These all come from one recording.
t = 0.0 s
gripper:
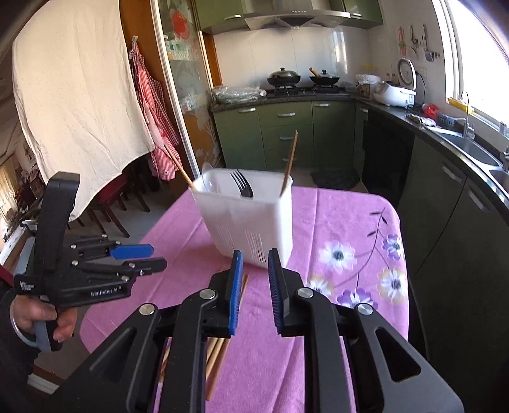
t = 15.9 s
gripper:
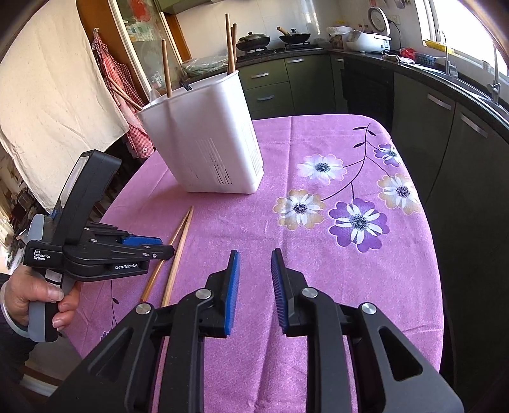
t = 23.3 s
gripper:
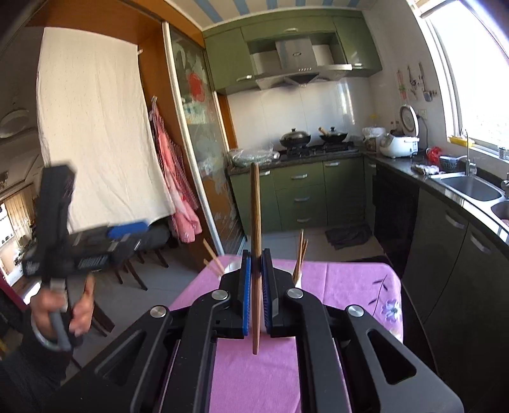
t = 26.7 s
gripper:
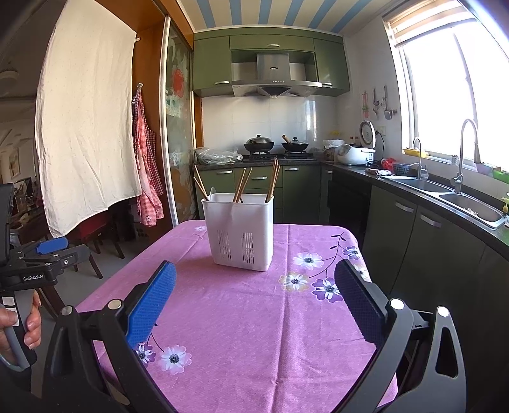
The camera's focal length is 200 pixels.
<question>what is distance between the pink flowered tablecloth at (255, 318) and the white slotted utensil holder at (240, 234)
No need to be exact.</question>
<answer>Around 17 centimetres.</answer>
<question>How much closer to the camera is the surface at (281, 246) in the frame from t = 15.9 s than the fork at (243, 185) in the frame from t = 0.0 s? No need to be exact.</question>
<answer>9 centimetres.</answer>
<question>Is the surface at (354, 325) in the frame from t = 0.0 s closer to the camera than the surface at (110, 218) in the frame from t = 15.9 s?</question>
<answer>Yes.</answer>
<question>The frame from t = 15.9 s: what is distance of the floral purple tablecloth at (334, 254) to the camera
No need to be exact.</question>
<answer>Around 18 centimetres.</answer>
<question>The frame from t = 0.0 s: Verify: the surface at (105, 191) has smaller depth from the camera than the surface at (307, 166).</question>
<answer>Yes.</answer>
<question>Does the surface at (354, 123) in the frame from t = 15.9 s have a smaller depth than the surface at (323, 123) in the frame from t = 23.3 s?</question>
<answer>Yes.</answer>
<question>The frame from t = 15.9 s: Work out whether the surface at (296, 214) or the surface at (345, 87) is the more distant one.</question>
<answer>The surface at (345, 87).</answer>
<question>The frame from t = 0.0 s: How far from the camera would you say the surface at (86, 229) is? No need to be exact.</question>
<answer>Around 184 centimetres.</answer>
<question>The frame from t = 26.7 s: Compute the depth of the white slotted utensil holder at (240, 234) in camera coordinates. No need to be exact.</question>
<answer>Around 39 centimetres.</answer>
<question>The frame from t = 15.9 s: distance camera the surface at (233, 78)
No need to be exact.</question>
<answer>Around 17 centimetres.</answer>
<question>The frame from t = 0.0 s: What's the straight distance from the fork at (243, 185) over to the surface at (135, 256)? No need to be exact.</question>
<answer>Around 19 centimetres.</answer>
